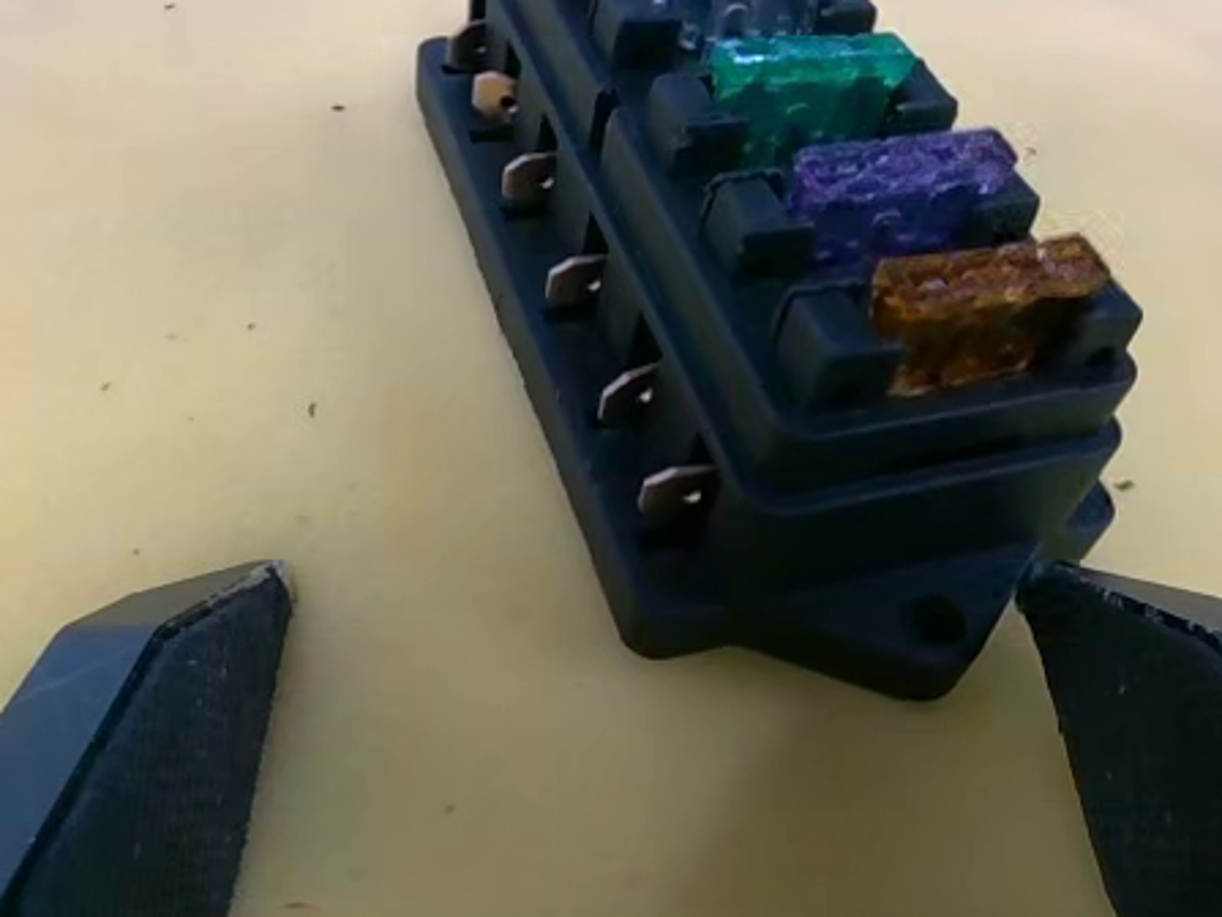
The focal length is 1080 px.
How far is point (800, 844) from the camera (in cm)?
9.3
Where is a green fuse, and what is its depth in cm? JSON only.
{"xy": [803, 91], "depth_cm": 9.9}
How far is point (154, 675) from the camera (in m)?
0.075
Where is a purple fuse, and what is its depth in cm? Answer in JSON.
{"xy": [887, 195], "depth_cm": 8.9}
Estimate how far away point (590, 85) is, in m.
0.107
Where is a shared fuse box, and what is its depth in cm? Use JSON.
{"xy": [825, 391], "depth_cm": 8.2}
